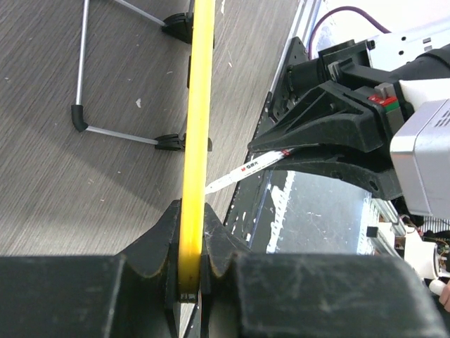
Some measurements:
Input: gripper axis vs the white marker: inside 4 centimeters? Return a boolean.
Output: False
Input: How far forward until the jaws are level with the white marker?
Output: 8.9 centimeters.
